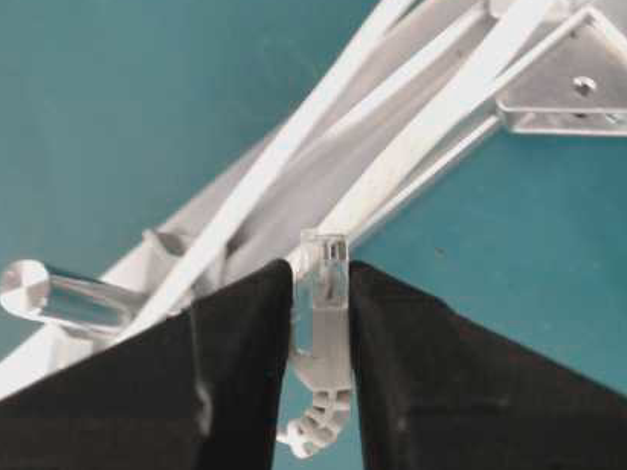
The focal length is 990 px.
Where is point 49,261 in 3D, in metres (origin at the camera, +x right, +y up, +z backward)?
(-0.078, -0.008, -0.294)

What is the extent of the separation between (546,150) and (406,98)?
0.129 feet

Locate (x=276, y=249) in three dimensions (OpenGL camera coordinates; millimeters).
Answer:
(-9, -4, -253)

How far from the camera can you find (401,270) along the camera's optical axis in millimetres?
264

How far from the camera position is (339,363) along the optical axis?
16.2 centimetres

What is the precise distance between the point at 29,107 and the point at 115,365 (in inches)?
8.93

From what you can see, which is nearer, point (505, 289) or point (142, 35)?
point (505, 289)

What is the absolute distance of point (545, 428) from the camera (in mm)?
82

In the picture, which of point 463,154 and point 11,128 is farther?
point 11,128

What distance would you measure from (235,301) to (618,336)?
0.504ft

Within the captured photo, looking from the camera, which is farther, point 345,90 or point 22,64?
point 22,64

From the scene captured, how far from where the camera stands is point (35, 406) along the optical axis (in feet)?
0.289

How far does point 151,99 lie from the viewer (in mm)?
294

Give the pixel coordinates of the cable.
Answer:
[324, 292]

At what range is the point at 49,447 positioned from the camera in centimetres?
7.8

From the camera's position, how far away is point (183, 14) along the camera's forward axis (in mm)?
296

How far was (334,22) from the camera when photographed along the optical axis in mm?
282

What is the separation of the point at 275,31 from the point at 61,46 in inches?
2.71
